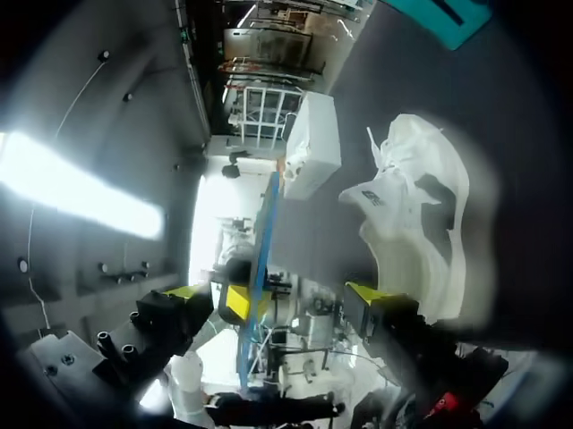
Operator: How far is the shoe located at 414,224 from where the picture was taken? Use a full sentence.
Robot: From the viewpoint of this photo, the shoe located at 414,224 is 0.15 meters away.
Operator: As seen in the photo, which lies farther from the camera: pixel 291,103 or pixel 324,61? Use a full sentence.
Robot: When pixel 291,103 and pixel 324,61 are compared by camera distance, the farther is pixel 291,103.
Operator: Give me the difference in range between pixel 194,114 and pixel 136,274, the first being farther. Use a full sentence.
Robot: From the camera, pixel 194,114 is more distant than pixel 136,274 by 1.35 meters.
Operator: Depth of pixel 248,182 from the viewer? Use a full sentence.
Robot: From the viewpoint of this photo, pixel 248,182 is 5.17 meters away.
Operator: Estimate the depth separation of pixel 204,209 relative to pixel 267,83. Use a full sentence.
Robot: How much farther pixel 204,209 is than pixel 267,83 from the camera: 1.82 meters.
Operator: How far does the shoe located at 414,224 sit from pixel 291,103? Use a full sentence.
Robot: In the real scene, pixel 291,103 and the shoe located at 414,224 are separated by 4.50 meters, point to point.
Operator: What distance separates pixel 136,274 from pixel 248,182? Use a full sentence.
Robot: distance from pixel 136,274 to pixel 248,182 is roughly 3.70 meters
